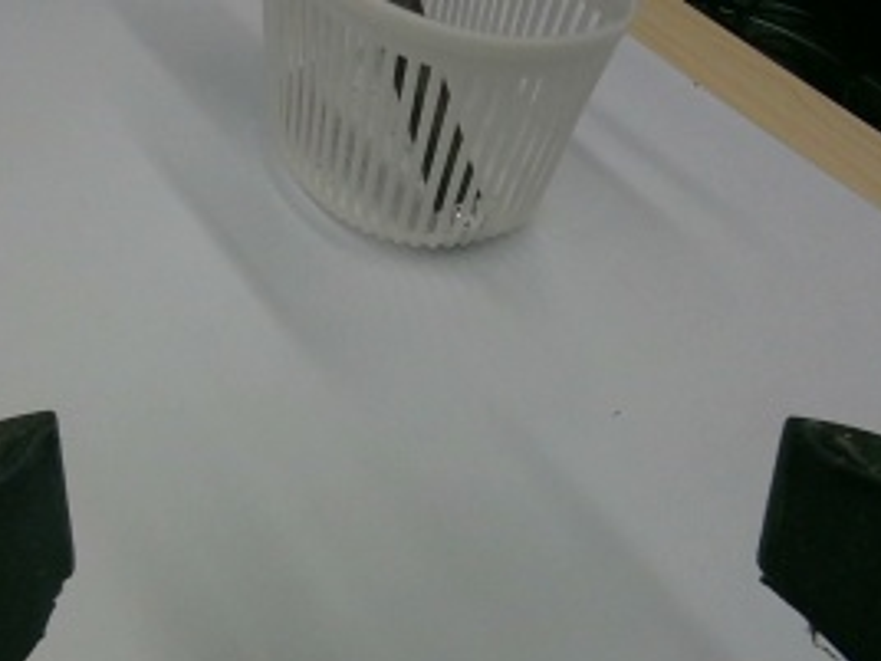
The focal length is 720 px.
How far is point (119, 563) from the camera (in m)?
0.204
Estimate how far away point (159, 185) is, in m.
0.288
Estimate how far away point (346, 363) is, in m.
0.249
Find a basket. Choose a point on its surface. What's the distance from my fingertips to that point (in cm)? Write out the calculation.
Where the fingertips would meet: at (410, 435), depth ≈ 11.2 cm
Basket: at (428, 90), depth ≈ 21.7 cm
Forward = object depth − fingertip depth = 21.7 − 11.2 = 10.5 cm
Right of the fingertips ≈ 1.4 cm
Down from the fingertips ≈ -9.9 cm
Distance = √(forward² + right² + down²) = √(10.5² + 1.4² + (-9.9)²) = 14.5 cm
